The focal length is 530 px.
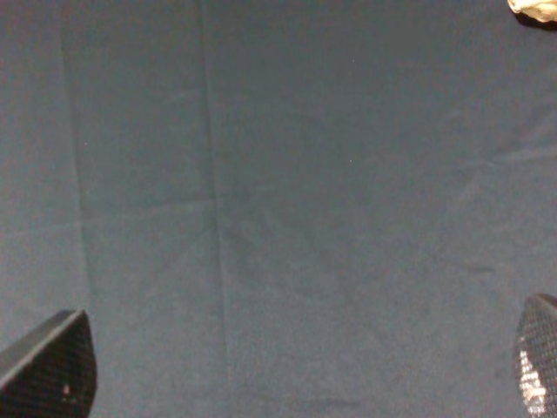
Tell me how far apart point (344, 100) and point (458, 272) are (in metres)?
0.17

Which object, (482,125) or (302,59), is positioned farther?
(302,59)

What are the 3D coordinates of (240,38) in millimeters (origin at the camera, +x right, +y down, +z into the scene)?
(-38, -155, 475)

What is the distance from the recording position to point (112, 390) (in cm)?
31.9

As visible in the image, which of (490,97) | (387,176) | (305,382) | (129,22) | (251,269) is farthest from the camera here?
(129,22)

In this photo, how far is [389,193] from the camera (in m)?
0.39

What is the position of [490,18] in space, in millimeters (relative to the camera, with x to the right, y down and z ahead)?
(188, -176, 484)

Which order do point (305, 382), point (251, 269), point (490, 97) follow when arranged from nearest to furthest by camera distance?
point (305, 382)
point (251, 269)
point (490, 97)

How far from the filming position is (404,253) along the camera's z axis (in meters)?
0.36

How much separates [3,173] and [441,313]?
331mm

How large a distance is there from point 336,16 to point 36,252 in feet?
1.07

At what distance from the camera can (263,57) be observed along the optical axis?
1.517 feet

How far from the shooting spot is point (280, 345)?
1.090 feet

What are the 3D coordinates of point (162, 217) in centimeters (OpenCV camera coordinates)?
(-8.7, 0.4, 38.0)

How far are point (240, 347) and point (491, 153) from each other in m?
0.24

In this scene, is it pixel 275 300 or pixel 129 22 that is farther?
pixel 129 22

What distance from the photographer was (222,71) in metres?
0.45

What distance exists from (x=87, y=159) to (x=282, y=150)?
150 mm

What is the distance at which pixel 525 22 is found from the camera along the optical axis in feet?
1.57

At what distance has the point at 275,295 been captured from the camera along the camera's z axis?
34.9 cm

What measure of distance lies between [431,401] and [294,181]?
6.91 inches

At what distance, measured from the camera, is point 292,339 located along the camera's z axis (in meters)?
0.33

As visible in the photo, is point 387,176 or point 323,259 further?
point 387,176
